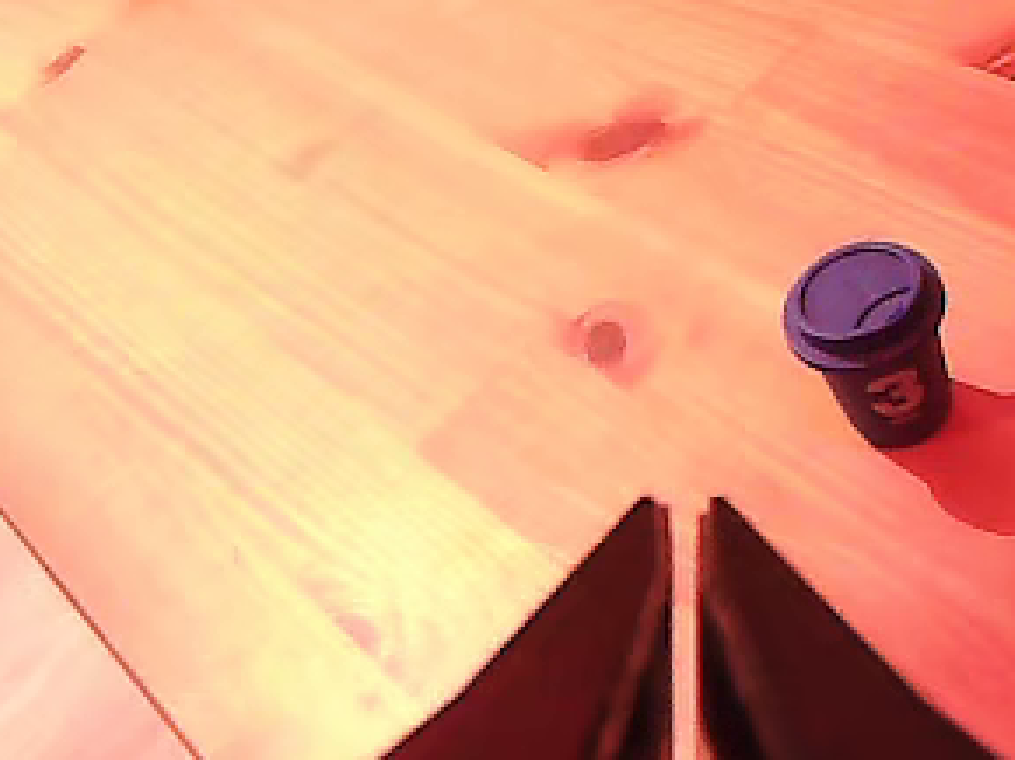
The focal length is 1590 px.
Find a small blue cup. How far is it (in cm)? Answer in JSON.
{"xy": [869, 344], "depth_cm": 34.7}
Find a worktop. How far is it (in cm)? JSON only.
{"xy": [393, 173], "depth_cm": 53.0}
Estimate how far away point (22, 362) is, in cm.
52.4
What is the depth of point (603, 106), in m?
0.516
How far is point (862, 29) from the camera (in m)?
0.499
